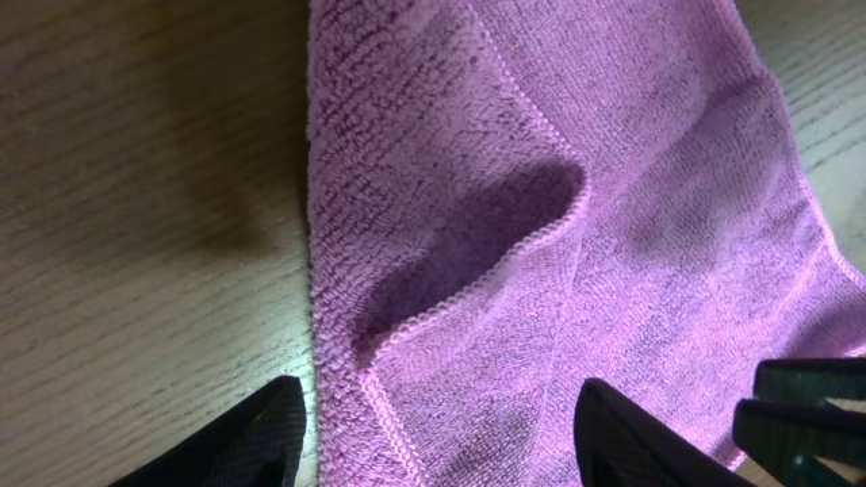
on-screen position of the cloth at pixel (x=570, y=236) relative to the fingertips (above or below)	above
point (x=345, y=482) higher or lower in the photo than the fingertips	lower
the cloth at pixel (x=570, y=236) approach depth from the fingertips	4.9 cm
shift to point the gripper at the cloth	right 4.1 cm / up 1.6 cm
